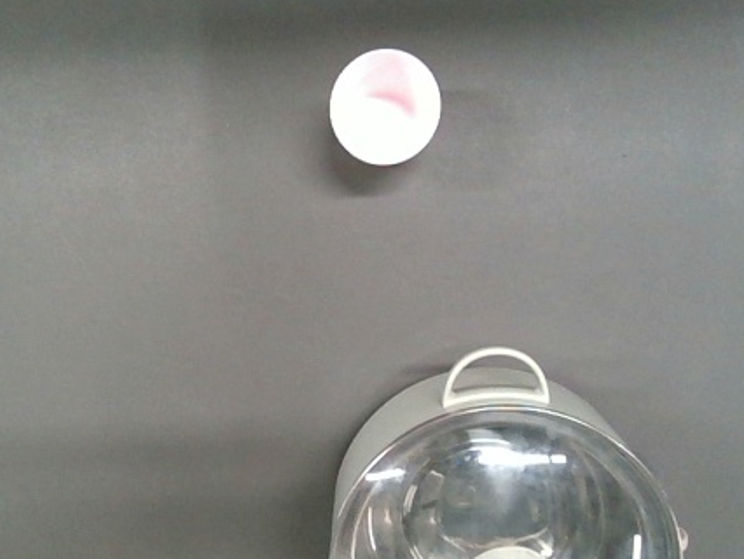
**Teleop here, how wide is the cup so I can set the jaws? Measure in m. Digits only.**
0.078

